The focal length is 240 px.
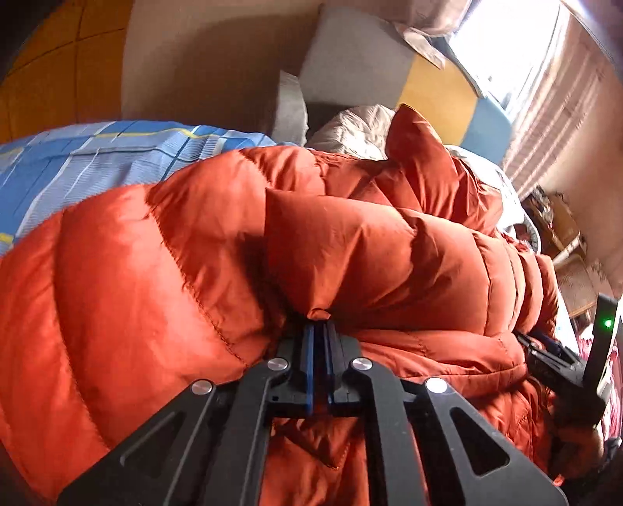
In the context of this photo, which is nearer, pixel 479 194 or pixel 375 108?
pixel 479 194

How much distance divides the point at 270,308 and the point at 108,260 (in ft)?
0.248

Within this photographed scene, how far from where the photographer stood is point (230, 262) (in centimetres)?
10.3

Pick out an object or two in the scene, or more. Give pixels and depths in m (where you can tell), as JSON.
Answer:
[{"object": "green light", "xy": [606, 323]}, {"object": "orange jacket", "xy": [164, 273], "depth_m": 0.085}]

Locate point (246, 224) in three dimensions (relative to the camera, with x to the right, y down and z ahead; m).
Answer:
(-0.032, -0.019, 0.118)

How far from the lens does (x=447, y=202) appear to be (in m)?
0.194

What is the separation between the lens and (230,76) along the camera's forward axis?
32.18 inches

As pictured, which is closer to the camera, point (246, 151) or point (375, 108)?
point (246, 151)

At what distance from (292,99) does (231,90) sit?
2.363 feet

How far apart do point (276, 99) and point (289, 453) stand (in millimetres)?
526

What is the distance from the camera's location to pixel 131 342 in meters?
0.061

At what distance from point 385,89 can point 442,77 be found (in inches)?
11.37

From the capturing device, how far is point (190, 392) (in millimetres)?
59

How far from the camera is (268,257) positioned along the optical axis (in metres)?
0.107

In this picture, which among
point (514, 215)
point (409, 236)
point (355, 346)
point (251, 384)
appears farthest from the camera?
point (514, 215)

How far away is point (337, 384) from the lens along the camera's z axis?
69 mm

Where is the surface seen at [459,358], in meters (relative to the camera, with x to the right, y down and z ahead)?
(0.073, 0.047, 0.095)

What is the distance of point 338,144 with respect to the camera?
1.638 feet
